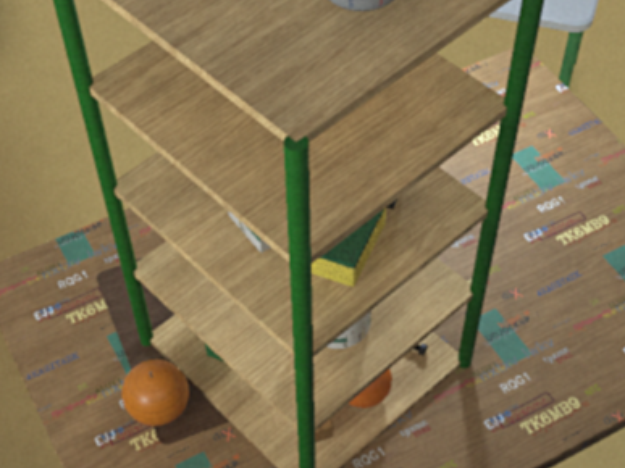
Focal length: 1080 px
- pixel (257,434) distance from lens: 133 cm.
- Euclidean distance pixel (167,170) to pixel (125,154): 159 cm.
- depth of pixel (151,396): 130 cm.
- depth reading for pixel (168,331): 143 cm.
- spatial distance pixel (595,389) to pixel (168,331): 56 cm.
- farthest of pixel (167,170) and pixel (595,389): Pixel (595,389).
